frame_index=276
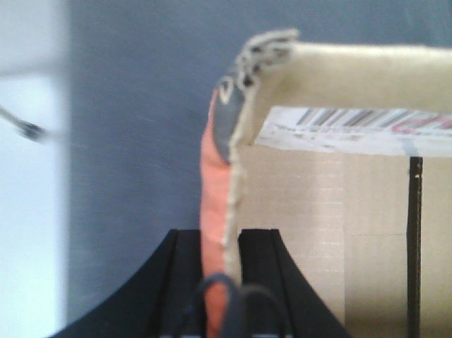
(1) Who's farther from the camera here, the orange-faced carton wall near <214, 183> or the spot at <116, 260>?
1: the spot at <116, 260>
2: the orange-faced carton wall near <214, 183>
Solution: 1
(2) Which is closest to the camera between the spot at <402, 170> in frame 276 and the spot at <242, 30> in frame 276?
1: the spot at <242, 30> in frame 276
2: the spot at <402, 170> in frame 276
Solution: 2
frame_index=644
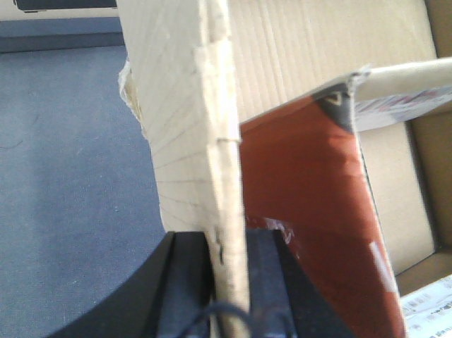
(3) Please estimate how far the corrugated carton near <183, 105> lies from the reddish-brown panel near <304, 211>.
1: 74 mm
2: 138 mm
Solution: 1
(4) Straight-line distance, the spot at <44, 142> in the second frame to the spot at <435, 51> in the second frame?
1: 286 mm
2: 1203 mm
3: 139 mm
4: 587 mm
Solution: 4
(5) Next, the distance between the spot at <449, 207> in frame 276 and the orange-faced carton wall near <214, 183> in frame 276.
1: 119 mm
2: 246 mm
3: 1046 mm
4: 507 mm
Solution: 2
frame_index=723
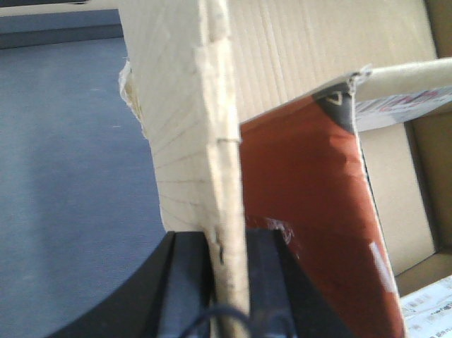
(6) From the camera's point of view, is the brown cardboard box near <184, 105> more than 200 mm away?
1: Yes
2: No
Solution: 2
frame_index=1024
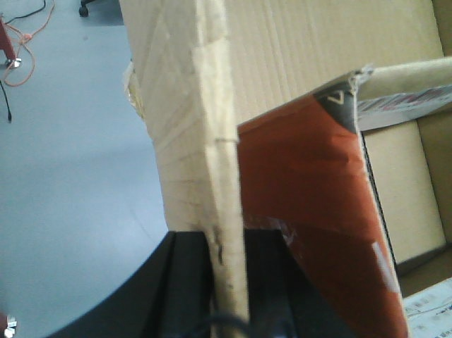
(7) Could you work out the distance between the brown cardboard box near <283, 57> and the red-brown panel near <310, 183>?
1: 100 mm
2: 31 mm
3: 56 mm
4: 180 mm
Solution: 4
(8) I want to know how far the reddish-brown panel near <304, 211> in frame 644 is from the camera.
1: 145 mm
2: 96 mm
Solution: 1
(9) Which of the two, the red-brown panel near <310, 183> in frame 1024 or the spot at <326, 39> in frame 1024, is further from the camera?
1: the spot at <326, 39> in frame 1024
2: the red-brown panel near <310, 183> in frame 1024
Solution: 1
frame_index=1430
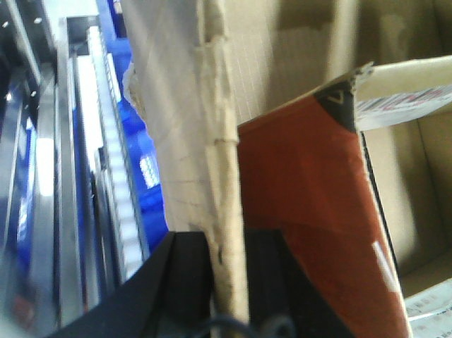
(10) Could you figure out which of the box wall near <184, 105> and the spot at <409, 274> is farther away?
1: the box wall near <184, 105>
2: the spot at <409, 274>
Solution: 2
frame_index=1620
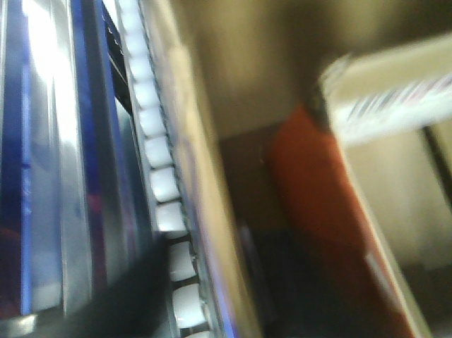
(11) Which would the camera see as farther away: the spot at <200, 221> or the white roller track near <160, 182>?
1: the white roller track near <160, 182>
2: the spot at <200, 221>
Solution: 1
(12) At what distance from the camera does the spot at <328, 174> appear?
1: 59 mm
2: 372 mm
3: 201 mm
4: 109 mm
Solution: 4
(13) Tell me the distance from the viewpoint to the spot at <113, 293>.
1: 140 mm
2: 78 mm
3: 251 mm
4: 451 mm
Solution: 2
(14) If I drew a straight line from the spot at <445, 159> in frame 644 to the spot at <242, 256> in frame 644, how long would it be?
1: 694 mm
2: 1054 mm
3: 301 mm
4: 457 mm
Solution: 3
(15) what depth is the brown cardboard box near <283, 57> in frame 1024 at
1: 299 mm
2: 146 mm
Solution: 1
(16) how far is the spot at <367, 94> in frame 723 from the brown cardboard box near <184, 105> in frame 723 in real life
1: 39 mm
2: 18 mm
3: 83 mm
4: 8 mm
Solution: 3
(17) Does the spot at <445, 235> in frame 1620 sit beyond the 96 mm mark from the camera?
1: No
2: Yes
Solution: 2
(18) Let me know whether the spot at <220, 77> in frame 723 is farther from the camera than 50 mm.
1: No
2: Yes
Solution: 2
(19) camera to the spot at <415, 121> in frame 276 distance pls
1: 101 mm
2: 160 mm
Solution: 1
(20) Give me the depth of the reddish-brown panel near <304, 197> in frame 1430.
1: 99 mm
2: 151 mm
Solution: 2
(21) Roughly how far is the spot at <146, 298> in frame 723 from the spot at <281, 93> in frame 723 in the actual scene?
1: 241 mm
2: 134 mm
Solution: 1
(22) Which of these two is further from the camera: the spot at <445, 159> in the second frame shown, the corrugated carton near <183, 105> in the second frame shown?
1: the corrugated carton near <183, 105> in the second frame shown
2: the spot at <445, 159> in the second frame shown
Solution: 2
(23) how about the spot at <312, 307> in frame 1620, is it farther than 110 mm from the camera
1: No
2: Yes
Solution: 1
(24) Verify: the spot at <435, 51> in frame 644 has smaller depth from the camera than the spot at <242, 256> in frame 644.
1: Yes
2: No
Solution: 2
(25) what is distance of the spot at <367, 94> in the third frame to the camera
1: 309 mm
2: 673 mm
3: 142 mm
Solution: 3
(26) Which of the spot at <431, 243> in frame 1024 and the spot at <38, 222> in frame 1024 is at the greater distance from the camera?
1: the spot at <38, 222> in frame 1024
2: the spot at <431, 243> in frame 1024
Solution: 1
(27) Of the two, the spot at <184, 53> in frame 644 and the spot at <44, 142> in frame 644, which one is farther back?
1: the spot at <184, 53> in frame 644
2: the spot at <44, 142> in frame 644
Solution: 2
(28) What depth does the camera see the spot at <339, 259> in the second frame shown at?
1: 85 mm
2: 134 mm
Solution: 2
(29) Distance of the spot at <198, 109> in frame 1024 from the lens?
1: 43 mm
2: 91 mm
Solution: 2
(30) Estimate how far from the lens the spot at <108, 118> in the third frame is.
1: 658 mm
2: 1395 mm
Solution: 1
